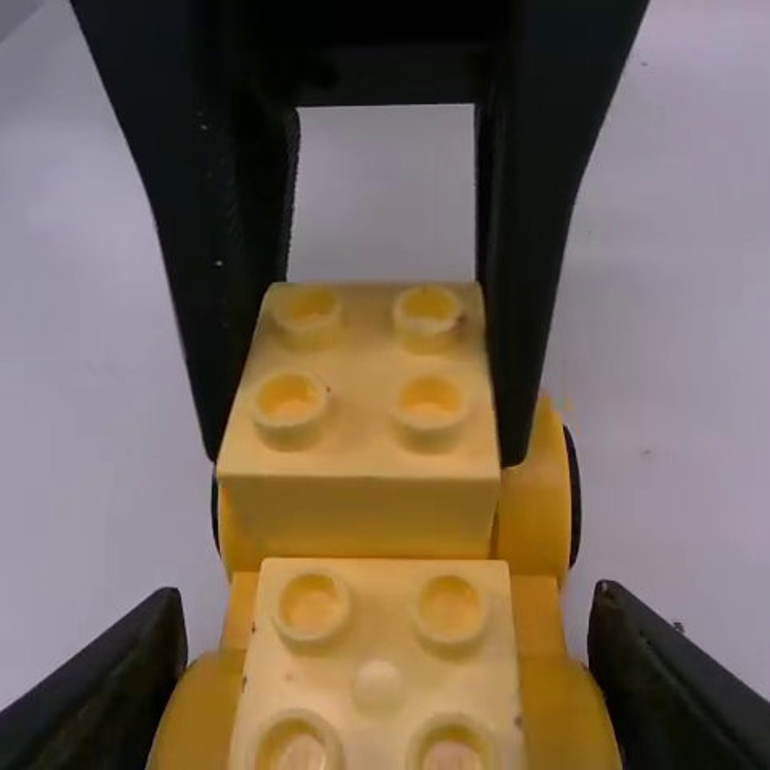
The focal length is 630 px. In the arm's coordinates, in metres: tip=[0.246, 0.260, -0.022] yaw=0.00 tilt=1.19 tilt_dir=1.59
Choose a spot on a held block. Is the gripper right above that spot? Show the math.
Held block: pixel (360, 393)
Where the gripper would land: (389, 622)
Gap right in the image ≈ -0.001 m
Gap up in the image ≈ 0.014 m
Image right, in the arm's axes = (cos(yaw), sin(yaw)) = (cos(0.00), sin(0.00)) = (1.000, 0.000)
Image up, in the arm's axes = (-sin(yaw), cos(yaw)) = (0.000, 1.000)
Move = gap right · image right + gap up · image up = -0.001 · (1.000, 0.000) + 0.014 · (0.000, 1.000) = (-0.001, 0.014) m
New position = tip + move = (0.246, 0.260) + (-0.001, 0.014) = (0.245, 0.274) m
Distance to move = √((-0.001)² + 0.014²) = 0.014 m
Lined up (within 0.02 m)? 0.014 < 0.02, so yes
